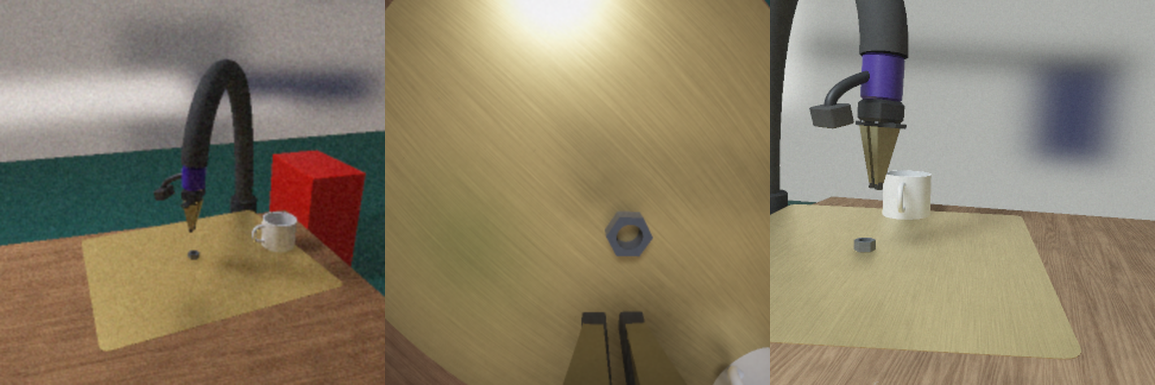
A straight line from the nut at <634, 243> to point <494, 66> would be 14.7 centimetres long.
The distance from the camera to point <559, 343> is 19.4 centimetres.
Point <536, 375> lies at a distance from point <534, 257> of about 12.6 centimetres.
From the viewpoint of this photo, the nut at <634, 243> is 16.6 centimetres away.
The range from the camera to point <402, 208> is 17.7 centimetres.
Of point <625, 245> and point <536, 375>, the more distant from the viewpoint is point <536, 375>.
